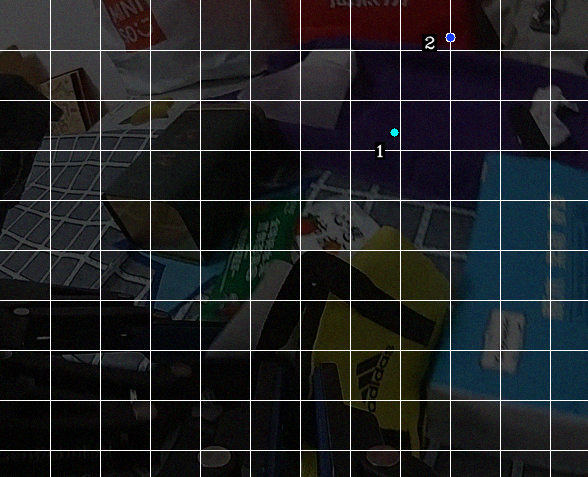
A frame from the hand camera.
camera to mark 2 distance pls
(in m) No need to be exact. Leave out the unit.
0.41
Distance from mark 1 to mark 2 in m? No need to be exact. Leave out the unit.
0.17
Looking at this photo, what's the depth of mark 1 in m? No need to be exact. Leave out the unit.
0.35
